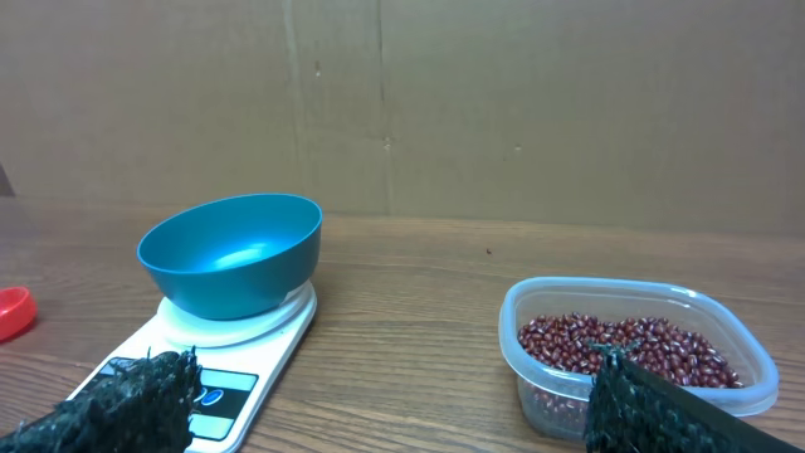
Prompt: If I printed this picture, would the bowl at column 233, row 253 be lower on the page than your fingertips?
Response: no

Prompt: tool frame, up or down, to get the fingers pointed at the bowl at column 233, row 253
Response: down

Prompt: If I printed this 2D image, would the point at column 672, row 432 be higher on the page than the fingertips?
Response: no

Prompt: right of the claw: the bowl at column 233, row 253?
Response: no

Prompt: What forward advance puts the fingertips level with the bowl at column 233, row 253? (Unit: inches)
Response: 12.8

